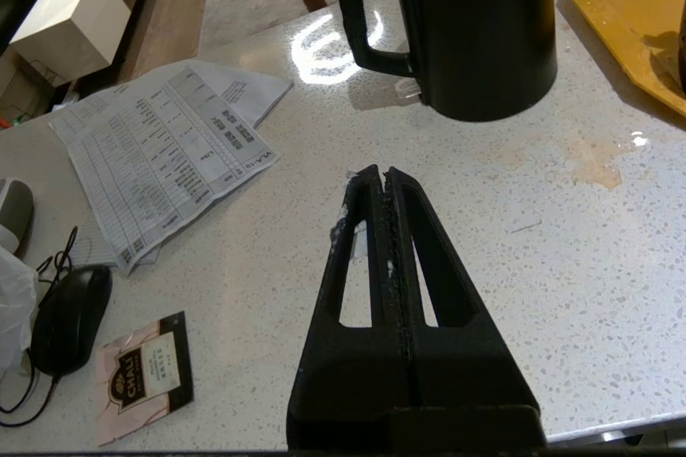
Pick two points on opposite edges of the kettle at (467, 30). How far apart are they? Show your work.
Real size: about 18.8 cm
Edge pixels: (344, 30), (555, 30)
Apparent size = 555 - 344 = 211 px
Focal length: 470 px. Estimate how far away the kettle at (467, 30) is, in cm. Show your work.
Depth = focal length * real size / apparent size = 470 * 18.8 / 211 = 41.9 cm
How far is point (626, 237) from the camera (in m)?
0.349
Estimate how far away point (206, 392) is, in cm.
39.1
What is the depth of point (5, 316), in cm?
47.0
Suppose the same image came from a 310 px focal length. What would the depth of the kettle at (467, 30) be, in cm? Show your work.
Depth = focal length * real size / apparent size = 310 * 18.8 / 211 = 27.6 cm
